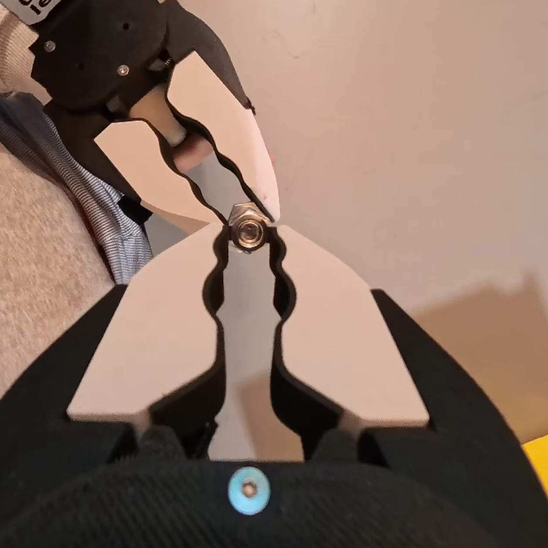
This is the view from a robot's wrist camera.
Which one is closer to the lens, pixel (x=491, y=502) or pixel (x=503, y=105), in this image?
pixel (x=491, y=502)
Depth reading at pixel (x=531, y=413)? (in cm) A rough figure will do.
35 cm
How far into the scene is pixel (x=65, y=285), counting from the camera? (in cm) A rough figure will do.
28 cm
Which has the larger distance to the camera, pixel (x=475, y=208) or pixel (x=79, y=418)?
pixel (x=475, y=208)
